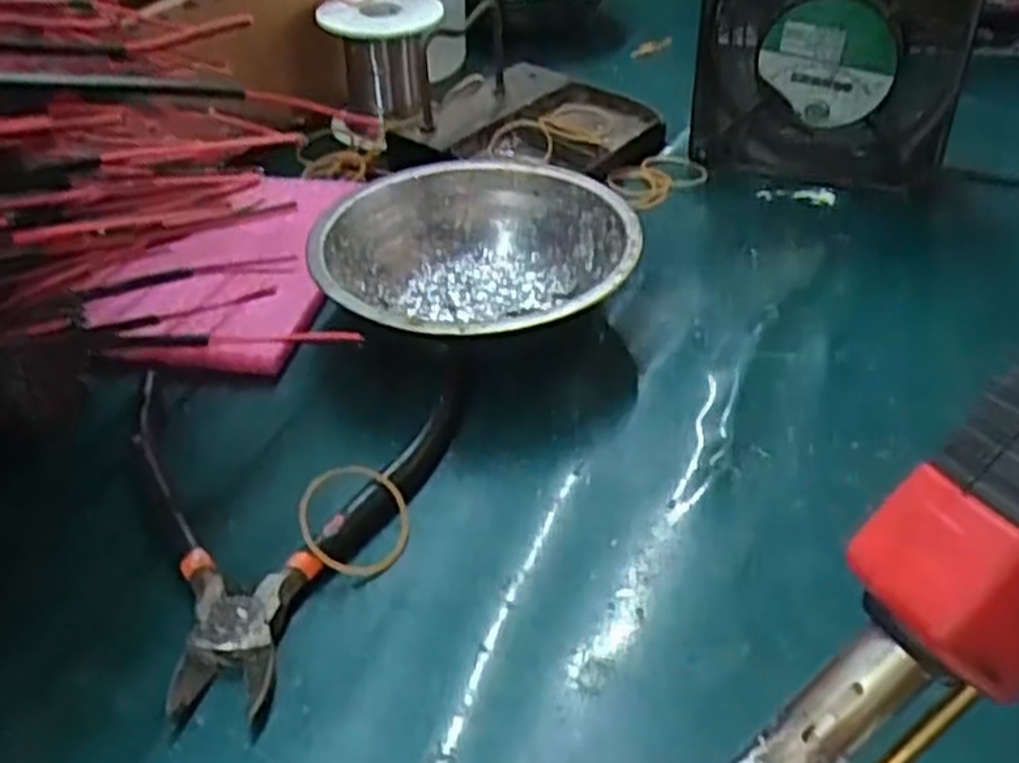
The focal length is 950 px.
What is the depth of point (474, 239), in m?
0.366
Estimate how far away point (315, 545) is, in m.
0.297
